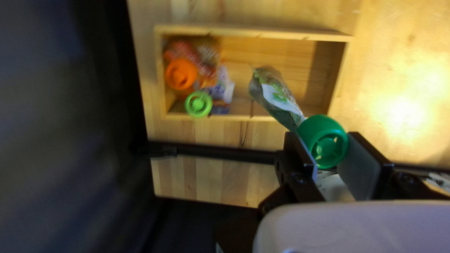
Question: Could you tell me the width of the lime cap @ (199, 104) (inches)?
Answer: roughly 1.3 inches

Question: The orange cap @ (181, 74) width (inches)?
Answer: roughly 1.3 inches

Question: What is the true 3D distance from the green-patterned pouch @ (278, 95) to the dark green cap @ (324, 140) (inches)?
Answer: roughly 2.2 inches

